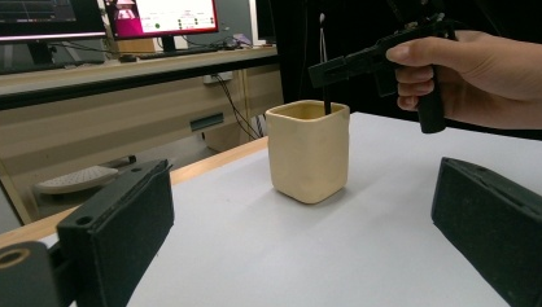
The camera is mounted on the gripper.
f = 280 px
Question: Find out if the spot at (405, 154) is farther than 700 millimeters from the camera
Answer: no

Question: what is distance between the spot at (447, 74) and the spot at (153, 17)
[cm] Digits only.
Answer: 166.3

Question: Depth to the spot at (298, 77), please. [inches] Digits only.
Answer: 57.7

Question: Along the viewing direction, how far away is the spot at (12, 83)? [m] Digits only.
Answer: 1.000

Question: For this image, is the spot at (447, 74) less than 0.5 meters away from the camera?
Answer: yes

